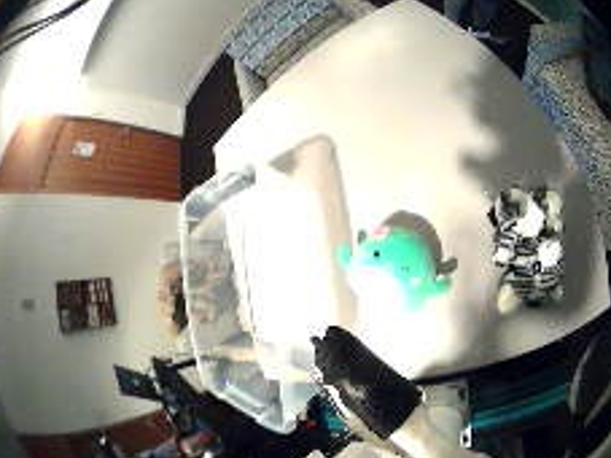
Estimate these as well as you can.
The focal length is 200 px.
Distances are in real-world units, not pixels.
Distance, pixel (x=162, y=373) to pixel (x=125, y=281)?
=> 1.508 m
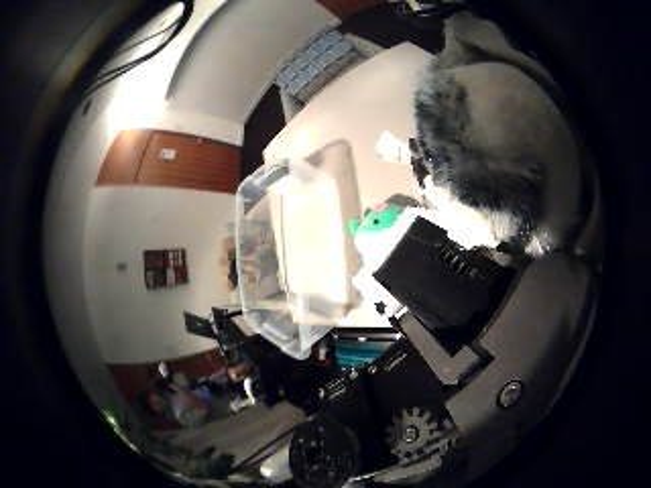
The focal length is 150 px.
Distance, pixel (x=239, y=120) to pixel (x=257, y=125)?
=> 1.071 m
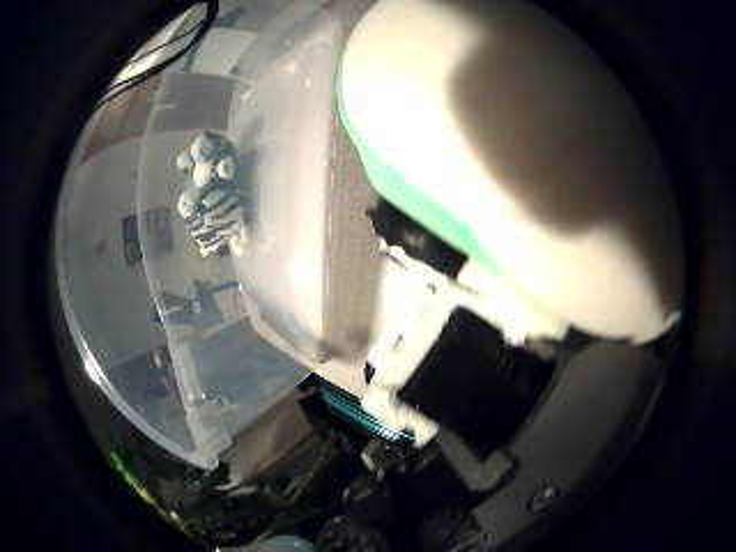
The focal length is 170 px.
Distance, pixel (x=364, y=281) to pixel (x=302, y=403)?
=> 1.554 m
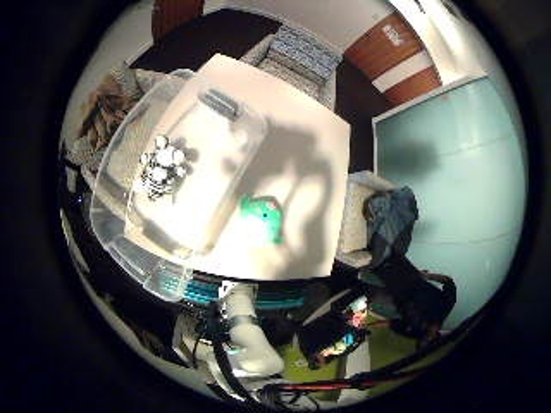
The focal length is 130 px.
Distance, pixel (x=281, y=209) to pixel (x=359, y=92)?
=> 3.494 m
